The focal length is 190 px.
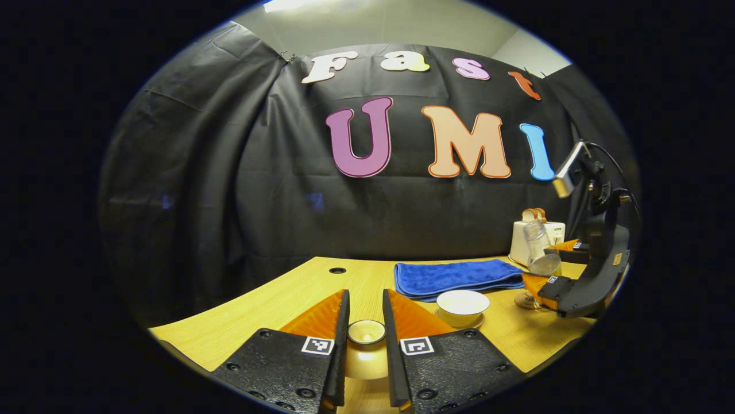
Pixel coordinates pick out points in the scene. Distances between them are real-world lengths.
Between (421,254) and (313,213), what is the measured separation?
0.437 m

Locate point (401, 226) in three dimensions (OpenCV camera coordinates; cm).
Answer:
(12.0, 5.9, 63.2)

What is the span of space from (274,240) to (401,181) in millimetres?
524

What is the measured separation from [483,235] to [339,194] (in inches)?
22.36

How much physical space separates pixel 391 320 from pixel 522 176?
30.38 inches

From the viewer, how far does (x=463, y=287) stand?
12.64 inches

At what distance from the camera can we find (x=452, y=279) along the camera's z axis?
1.218 ft

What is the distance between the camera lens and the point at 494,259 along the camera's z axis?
555 mm

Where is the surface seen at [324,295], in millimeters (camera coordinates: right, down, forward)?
(-95, 209, 358)

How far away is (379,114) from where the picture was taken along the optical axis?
1.688 ft

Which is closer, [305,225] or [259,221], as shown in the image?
[259,221]

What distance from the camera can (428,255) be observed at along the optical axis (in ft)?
2.055

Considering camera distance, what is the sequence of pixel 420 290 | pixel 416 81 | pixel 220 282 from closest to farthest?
pixel 420 290, pixel 220 282, pixel 416 81

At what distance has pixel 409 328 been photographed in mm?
75

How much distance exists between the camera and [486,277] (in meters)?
0.330

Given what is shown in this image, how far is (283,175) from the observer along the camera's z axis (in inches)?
26.08
